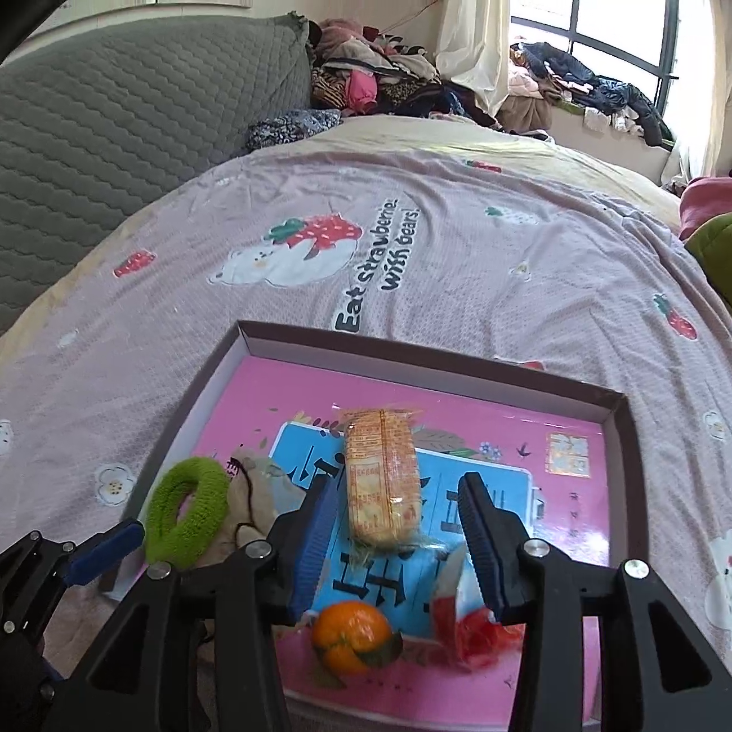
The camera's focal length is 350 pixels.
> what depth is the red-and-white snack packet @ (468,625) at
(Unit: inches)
Estimated at 4.5 in.
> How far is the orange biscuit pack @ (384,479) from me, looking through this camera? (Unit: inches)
It's roughly 6.8 in from the lens.
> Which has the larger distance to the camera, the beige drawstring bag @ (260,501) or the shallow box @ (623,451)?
Probably the shallow box.
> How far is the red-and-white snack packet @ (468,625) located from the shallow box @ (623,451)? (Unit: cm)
About 16.0 cm.
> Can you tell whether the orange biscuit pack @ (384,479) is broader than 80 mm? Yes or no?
No.
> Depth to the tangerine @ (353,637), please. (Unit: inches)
Around 4.8 in.
